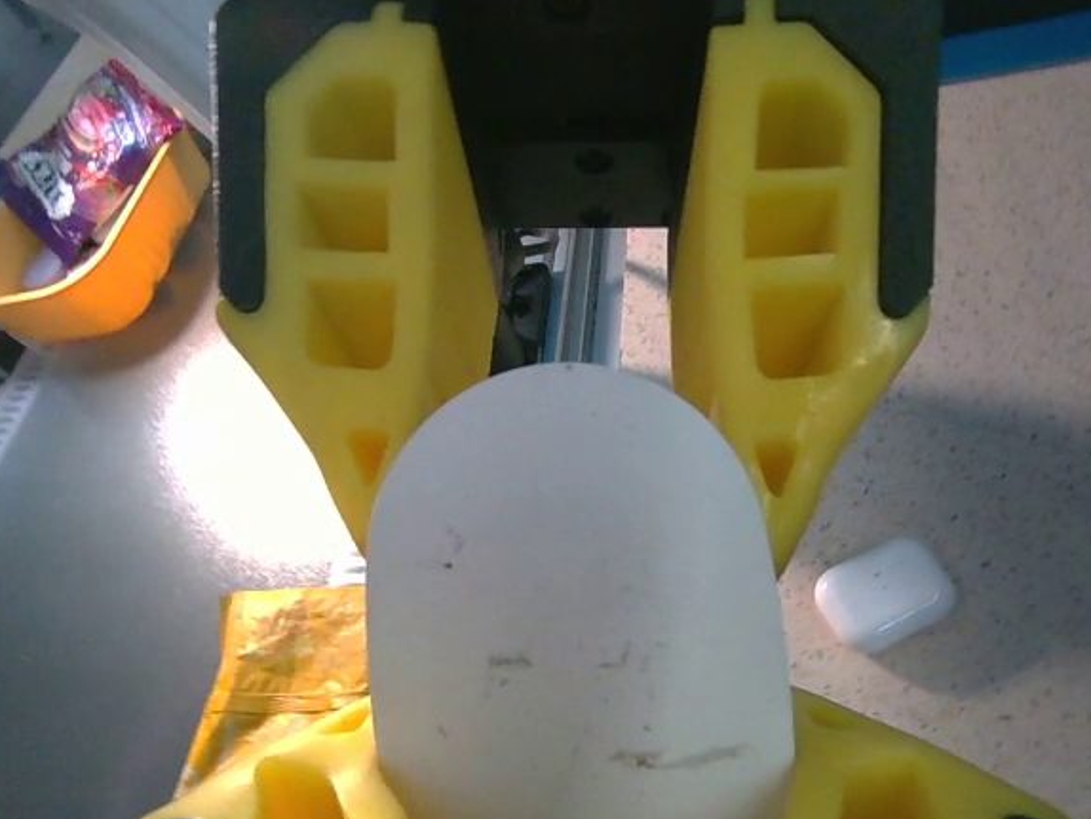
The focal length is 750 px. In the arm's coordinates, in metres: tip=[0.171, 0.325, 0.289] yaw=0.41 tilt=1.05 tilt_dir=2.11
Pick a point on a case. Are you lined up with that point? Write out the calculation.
Case: at (574, 605)
Where the gripper would land if lowered vertically: (597, 736)
Error right in the image ≈ 0.004 m
Error up in the image ≈ 0.005 m
Image right, in the arm's axes = (cos(yaw), sin(yaw)) = (cos(0.41), sin(0.41)) = (0.917, 0.399)
Image up, in the arm's axes = (-sin(yaw), cos(yaw)) = (-0.399, 0.917)
Move = error right × image right + error up × image up = 0.004 × (0.917, 0.399) + 0.005 × (-0.399, 0.917) = (0.002, 0.006) m
Goal = tip + move = (0.171, 0.325) + (0.002, 0.006) = (0.173, 0.331) m
Length of the move = √(0.002² + 0.006²) = 0.006 m
Lined up (within 0.02 m)? 0.006 < 0.02, so yes
